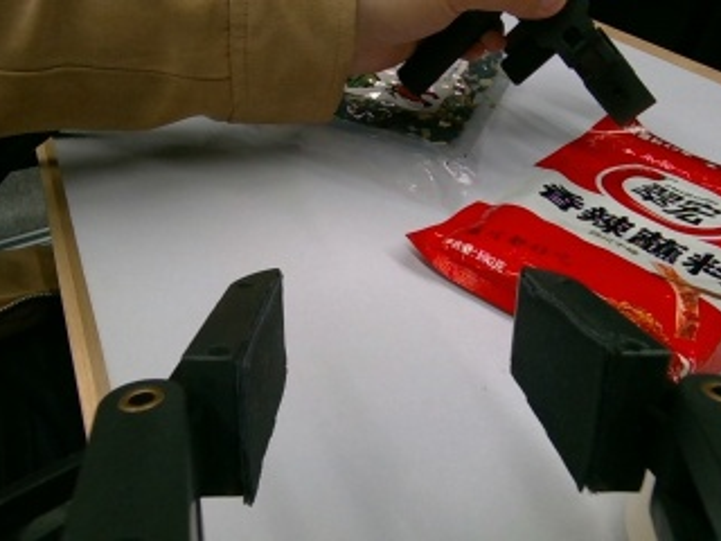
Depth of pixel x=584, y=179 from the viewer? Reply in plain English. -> Pixel x=584, y=179 sits about 0.310m away.
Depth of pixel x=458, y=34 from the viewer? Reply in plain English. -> Pixel x=458, y=34 sits about 0.309m away.
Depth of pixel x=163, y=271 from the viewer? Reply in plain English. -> Pixel x=163, y=271 sits about 0.256m away.
